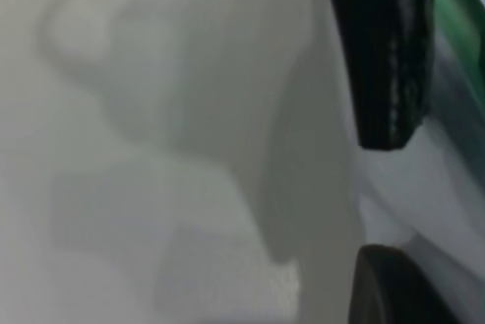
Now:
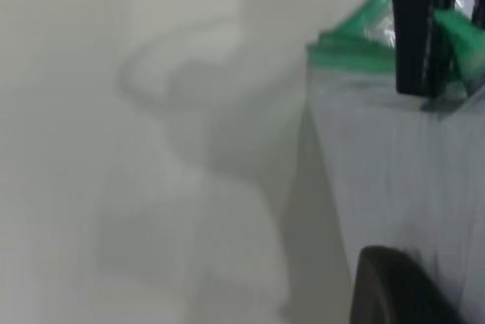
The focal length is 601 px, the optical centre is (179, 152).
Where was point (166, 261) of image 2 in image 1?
[82, 246]
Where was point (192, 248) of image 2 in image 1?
[111, 226]
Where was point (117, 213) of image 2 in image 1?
[16, 193]
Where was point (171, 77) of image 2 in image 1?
[64, 10]
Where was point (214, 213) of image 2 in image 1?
[135, 178]
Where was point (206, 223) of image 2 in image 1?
[125, 192]
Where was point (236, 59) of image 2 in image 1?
out of view
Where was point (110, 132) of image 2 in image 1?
out of view
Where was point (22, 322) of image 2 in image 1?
out of view
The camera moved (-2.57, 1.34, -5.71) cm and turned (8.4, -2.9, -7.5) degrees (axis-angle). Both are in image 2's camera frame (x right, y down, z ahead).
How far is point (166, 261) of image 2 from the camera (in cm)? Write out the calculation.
In image 1: (82, 246)
Lens distortion: small
With the camera's turn undone = (82, 246) rotated by (-8.4, 2.9, 7.5) degrees = (93, 326)
Parallax in x = 93 - 166 = -73 px
Pixels from centre = 93 - 179 = -86 px
Depth = (focal length * move right - pixels from centre * move ahead) / parallax = (601 * (-2.57) - (-86) * (-5.71)) / (-73) = (-1544.57 - 491.06) / (-73) = -2035.63 / (-73) = 27.9 cm
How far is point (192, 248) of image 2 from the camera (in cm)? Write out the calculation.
In image 1: (111, 226)
Lens distortion: small
With the camera's turn undone = (111, 226) rotated by (-8.4, 2.9, 7.5) degrees = (125, 309)
Parallax in x = 125 - 192 = -67 px
Pixels from centre = 125 - 179 = -54 px
Depth = (focal length * move right - pixels from centre * move ahead) / parallax = (601 * (-2.57) - (-54) * (-5.71)) / (-67) = (-1544.57 - 308.34) / (-67) = -1852.91 / (-67) = 27.7 cm
